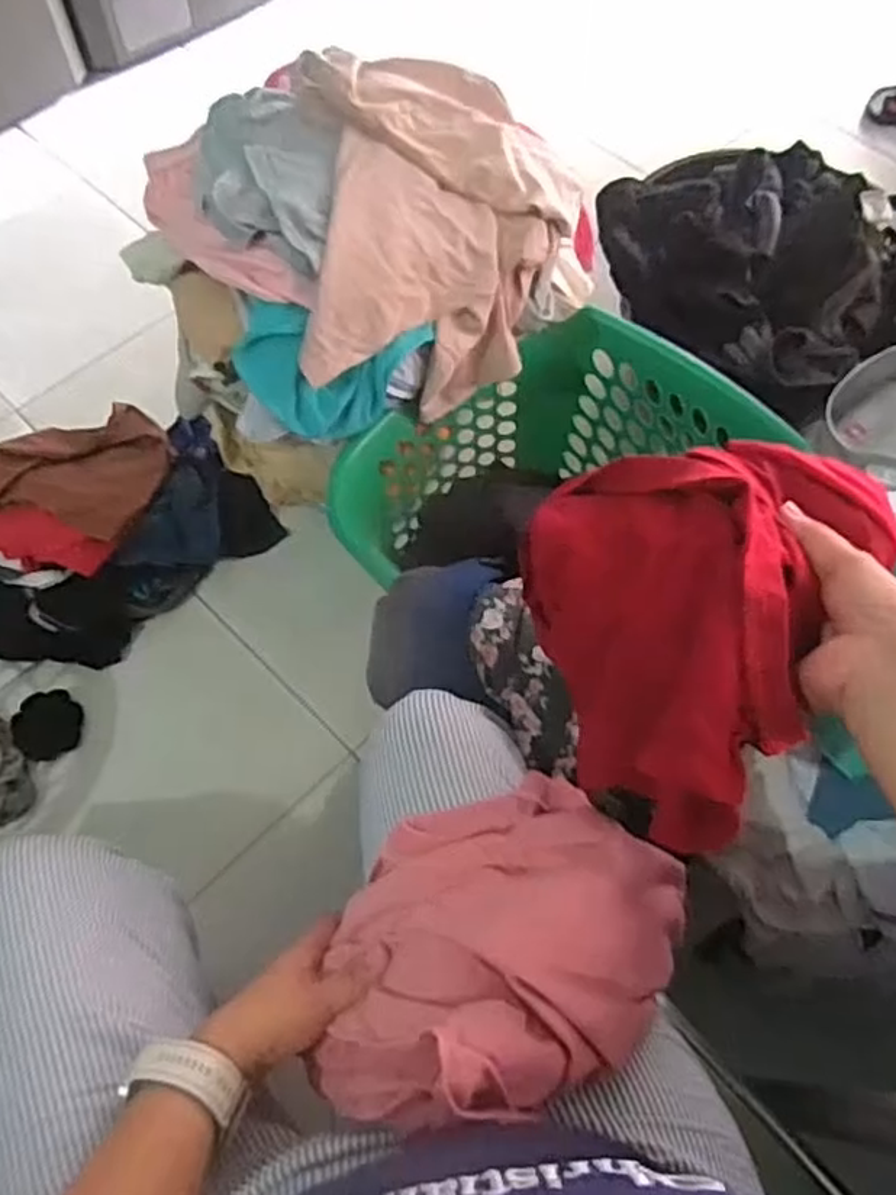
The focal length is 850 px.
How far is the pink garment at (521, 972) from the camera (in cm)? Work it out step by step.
Edge pixels: (329, 947), (676, 947)
Physical span ≈ 20.1 cm
Span in the image = 676 - 329 = 347 px
Depth = focal length * physical span / span in the image = 850 * 20.1 / 347 = 49.2 cm
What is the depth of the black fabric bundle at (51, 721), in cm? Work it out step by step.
Edge pixels: (9, 725), (84, 725)
Physical span ≈ 9.7 cm
Span in the image = 84 - 9 = 75 px
Depth = focal length * physical span / span in the image = 850 * 9.7 / 75 = 109.9 cm
